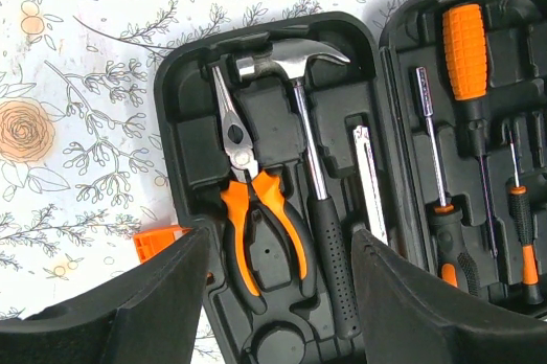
Q: Which one is closer up, the small screwdriver at (520, 204) or the hammer?
A: The hammer
